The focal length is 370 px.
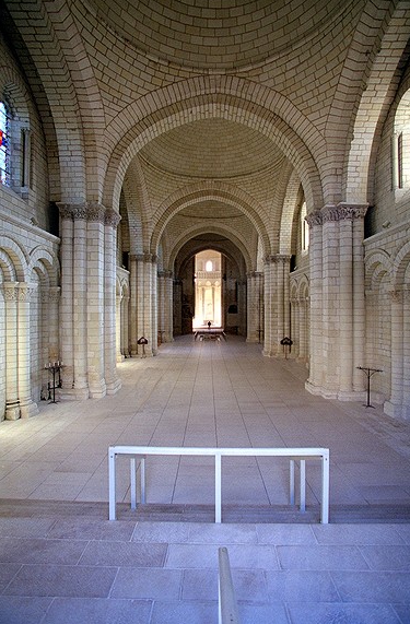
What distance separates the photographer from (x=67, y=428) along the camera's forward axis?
7.70 meters

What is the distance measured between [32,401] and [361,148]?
10686mm

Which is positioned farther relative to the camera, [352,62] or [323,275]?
[323,275]

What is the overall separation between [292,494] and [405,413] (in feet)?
16.5

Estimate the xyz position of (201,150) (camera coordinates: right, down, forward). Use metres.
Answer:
(-0.16, -8.21, 18.45)

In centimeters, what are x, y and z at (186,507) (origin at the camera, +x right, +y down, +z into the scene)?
(-23, 239, 451)

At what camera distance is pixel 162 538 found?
3799mm

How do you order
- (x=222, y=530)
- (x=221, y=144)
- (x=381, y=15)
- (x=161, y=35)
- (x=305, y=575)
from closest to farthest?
(x=305, y=575)
(x=222, y=530)
(x=381, y=15)
(x=161, y=35)
(x=221, y=144)

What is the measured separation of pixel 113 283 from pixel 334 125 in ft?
25.3

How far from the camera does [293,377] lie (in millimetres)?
13281

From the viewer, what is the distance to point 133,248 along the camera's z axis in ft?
61.6

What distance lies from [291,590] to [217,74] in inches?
458

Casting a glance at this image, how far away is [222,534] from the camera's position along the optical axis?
3.81m

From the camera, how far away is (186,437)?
700cm

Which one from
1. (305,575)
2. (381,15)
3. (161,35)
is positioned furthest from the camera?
(161,35)

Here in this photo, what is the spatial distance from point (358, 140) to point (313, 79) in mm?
1990

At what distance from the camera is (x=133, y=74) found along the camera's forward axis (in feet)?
32.0

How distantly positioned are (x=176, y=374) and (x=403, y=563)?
10.9m

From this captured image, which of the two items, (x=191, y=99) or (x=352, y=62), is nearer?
(x=352, y=62)

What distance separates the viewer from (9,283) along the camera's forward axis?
8.20 m

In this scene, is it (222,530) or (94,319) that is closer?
(222,530)

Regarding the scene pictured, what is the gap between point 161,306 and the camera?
87.2 feet

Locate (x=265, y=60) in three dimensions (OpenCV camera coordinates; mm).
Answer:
(1641, -6854, 9866)
